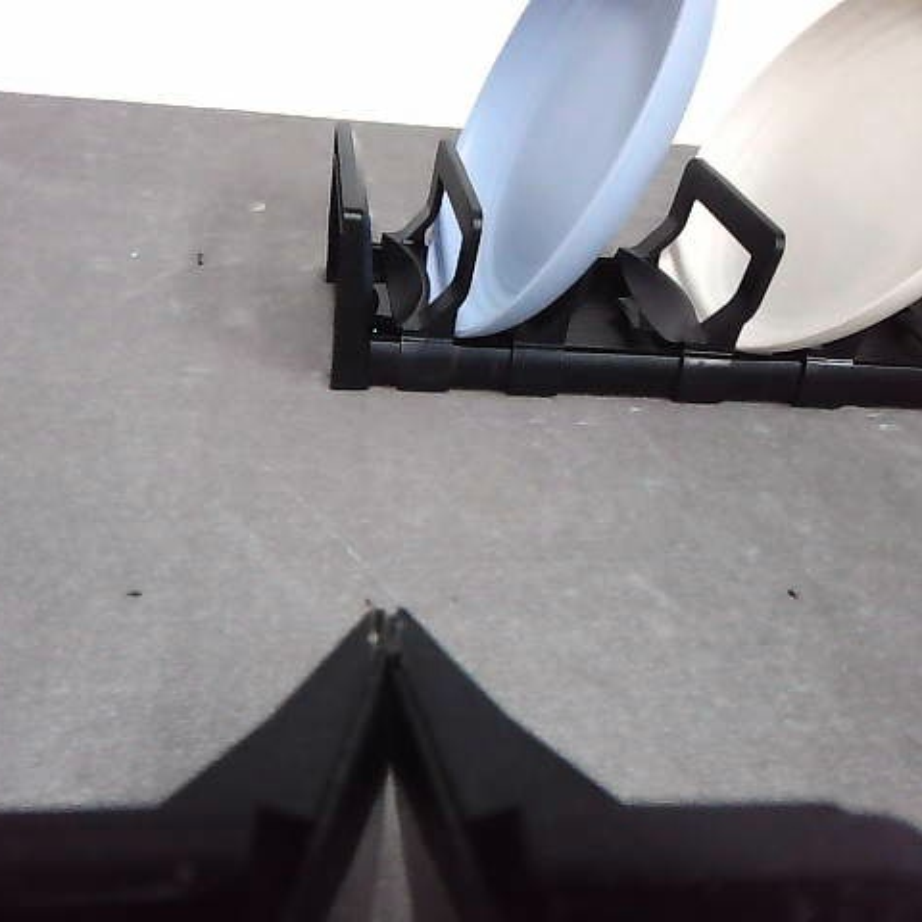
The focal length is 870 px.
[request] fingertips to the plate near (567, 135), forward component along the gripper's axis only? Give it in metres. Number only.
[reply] 0.323
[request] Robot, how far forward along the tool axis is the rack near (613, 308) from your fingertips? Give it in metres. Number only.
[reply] 0.354
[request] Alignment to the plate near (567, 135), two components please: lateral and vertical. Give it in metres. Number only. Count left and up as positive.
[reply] (-0.082, 0.071)
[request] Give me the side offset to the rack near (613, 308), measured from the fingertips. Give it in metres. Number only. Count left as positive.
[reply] -0.118
